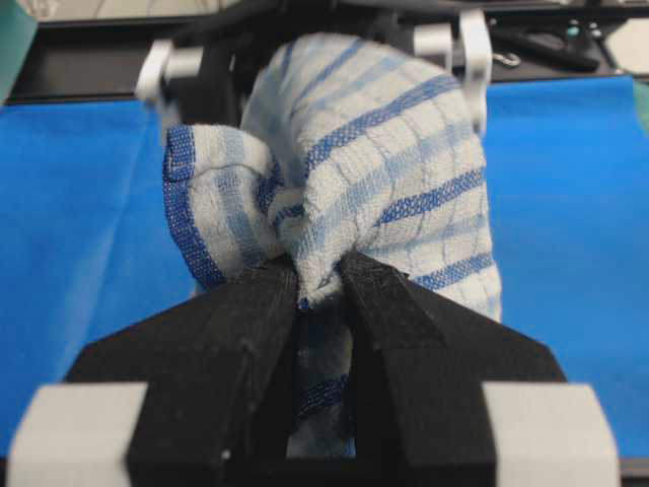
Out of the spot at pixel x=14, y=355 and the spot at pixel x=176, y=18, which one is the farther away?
Of the two, the spot at pixel x=14, y=355 and the spot at pixel x=176, y=18, the farther is the spot at pixel x=176, y=18.

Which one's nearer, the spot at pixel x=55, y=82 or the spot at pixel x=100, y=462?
Of the spot at pixel x=100, y=462 and the spot at pixel x=55, y=82, the one nearer the lens is the spot at pixel x=100, y=462.

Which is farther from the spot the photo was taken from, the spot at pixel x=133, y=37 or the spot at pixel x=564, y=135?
Measured from the camera, the farther of the spot at pixel x=133, y=37 and the spot at pixel x=564, y=135 is the spot at pixel x=133, y=37.

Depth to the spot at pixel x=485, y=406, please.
Along the camera's viewing axis, the spot at pixel x=485, y=406 is 8.0 centimeters out.

